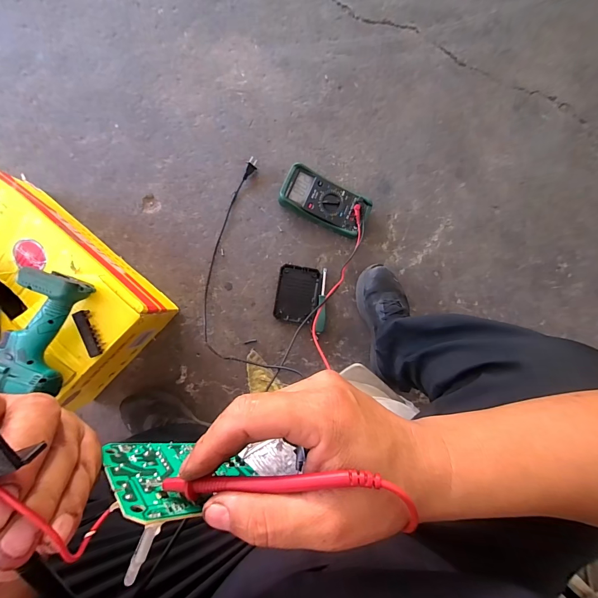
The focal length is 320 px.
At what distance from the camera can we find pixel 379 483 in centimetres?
14.6

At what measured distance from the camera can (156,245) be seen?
711 millimetres

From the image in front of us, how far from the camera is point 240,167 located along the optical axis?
726mm

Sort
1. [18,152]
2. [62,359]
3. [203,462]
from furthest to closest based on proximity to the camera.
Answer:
[18,152], [62,359], [203,462]

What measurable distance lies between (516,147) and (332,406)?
93.0 centimetres

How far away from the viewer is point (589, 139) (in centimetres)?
81.1

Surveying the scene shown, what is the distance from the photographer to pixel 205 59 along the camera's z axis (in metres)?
0.726

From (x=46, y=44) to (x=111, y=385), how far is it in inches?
29.75

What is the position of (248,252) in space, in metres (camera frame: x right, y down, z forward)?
(-0.116, -0.105, 0.726)

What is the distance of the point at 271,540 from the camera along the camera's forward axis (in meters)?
0.145

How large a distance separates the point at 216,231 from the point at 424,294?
0.508 meters

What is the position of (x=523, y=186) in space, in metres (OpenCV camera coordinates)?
(0.559, -0.280, 0.789)

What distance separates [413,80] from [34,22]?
2.806 ft

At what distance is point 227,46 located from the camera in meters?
0.730

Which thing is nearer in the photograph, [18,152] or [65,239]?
[65,239]

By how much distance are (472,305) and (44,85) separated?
108.5 centimetres

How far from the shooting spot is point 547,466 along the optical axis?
0.577ft

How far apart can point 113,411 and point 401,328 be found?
0.640 metres

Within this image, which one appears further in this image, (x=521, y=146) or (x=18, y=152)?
(x=521, y=146)

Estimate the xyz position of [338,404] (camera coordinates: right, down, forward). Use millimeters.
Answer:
(20, 53, 161)

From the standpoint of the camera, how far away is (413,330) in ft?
1.844

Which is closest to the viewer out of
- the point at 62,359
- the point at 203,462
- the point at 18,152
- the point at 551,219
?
the point at 203,462

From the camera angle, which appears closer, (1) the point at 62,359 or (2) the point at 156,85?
(1) the point at 62,359
